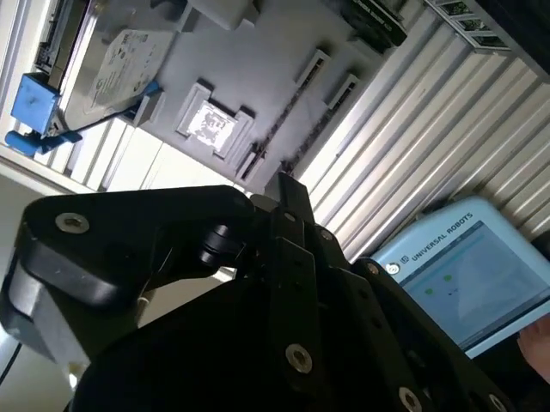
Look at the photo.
Identify whichever of the spot at <168, 182> and the spot at <134, 337> lies farther from the camera.
the spot at <168, 182>
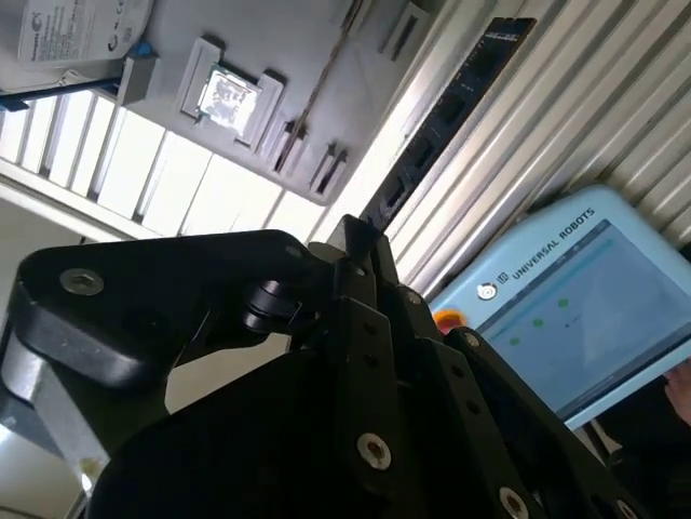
Identify whichever of the spot at <532, 410> and the spot at <275, 481> lies farther from the camera.
the spot at <532, 410>
